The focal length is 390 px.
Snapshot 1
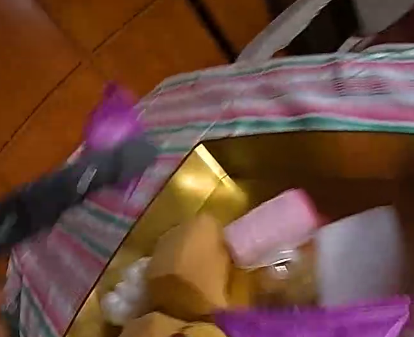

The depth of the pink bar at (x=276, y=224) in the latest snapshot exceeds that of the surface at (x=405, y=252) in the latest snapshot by 6.5 centimetres.
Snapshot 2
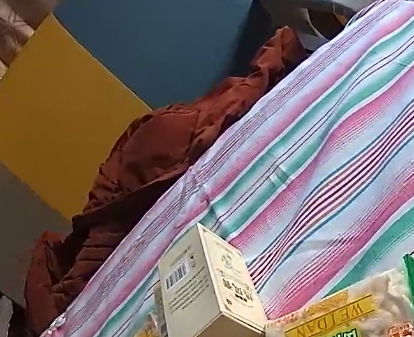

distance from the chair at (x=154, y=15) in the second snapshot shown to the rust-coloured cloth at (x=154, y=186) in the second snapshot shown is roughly 56.4 centimetres
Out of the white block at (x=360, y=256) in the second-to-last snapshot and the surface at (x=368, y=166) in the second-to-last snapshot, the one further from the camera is the surface at (x=368, y=166) in the second-to-last snapshot.
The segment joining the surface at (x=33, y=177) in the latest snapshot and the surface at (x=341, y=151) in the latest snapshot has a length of 94.8 centimetres.
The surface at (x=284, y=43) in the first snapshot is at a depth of 82.2 centimetres.
